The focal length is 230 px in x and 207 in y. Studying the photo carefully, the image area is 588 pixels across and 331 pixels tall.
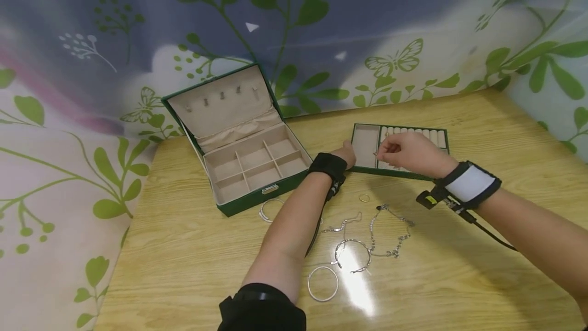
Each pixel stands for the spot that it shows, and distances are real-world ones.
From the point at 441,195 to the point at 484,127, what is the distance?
1.227ft

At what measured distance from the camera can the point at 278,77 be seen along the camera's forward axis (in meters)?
0.559

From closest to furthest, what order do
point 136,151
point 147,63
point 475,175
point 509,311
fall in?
point 475,175
point 509,311
point 147,63
point 136,151

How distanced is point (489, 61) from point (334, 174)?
1.682 feet

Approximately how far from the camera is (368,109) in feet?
2.235

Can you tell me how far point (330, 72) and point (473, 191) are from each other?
40.5 centimetres

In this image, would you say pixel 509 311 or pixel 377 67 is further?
pixel 377 67

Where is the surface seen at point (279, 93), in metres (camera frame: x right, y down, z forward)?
(-0.037, -0.204, 0.592)

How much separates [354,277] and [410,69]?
0.495 m

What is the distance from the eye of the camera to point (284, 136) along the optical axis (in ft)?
2.056

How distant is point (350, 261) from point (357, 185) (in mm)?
177

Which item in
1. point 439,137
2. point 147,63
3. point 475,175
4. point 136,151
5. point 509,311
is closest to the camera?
point 475,175

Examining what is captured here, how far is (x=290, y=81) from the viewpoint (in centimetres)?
56.6

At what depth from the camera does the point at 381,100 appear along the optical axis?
2.045 feet

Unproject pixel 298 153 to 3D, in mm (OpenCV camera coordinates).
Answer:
(11, -34, 577)

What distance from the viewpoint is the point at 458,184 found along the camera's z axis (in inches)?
11.86

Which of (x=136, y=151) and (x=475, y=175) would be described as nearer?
(x=475, y=175)

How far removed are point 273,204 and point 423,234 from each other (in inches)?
11.96

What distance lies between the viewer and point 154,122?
2.062 ft

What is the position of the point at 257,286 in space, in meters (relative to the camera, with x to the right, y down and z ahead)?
(-0.043, 0.156, 0.269)

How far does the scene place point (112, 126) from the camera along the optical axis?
0.557 metres

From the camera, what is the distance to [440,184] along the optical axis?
326 mm

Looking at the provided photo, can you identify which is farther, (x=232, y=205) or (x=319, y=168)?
(x=232, y=205)
